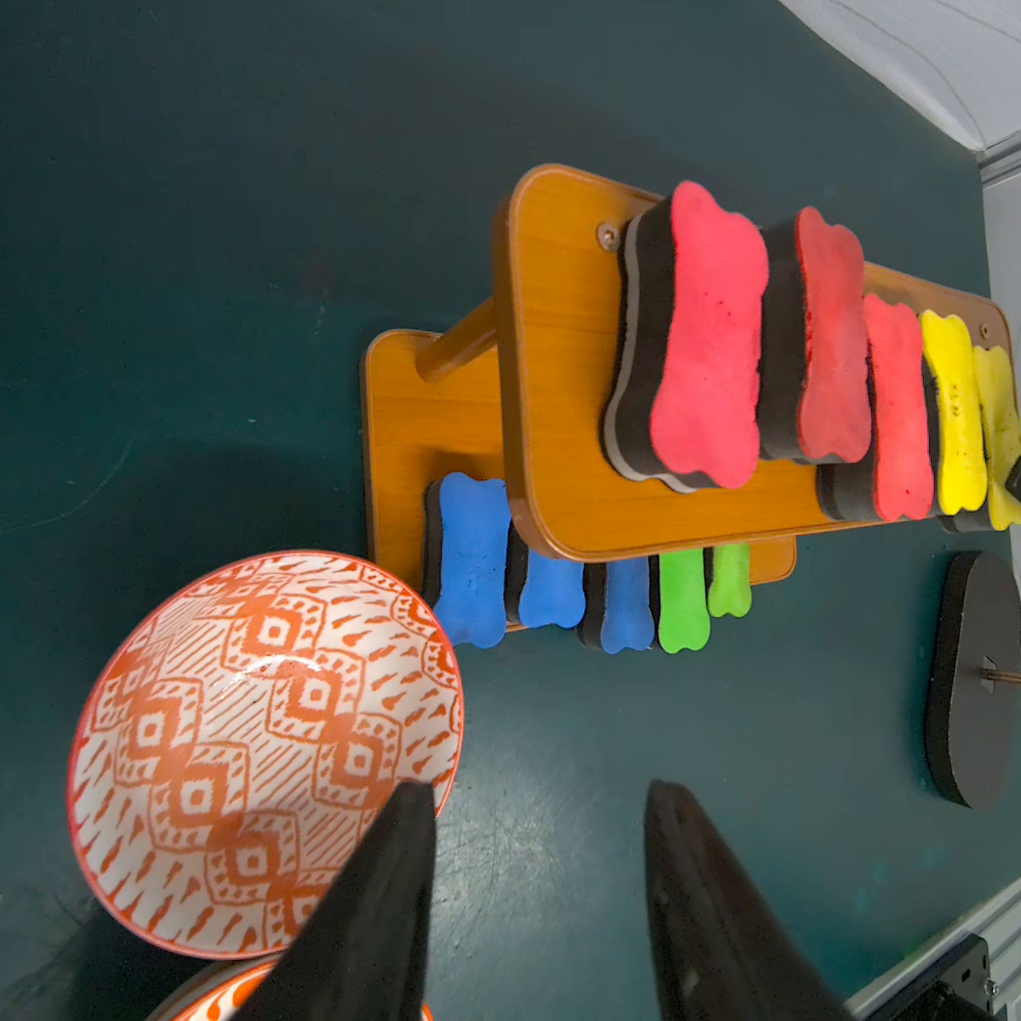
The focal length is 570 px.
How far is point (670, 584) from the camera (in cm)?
30.5
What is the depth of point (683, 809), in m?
0.09
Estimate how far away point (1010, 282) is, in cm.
65.3
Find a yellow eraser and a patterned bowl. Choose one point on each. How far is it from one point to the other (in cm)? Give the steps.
Yellow eraser: pixel (962, 470), depth ≈ 20.6 cm
Patterned bowl: pixel (276, 696), depth ≈ 22.1 cm
Offset across the image ≈ 26.6 cm
Depth offset = 22.1 − 20.6 = 1.5 cm
Distance = √(offset across the image² + depth offset²) = √(26.6² + 1.5²) = 26.6 cm
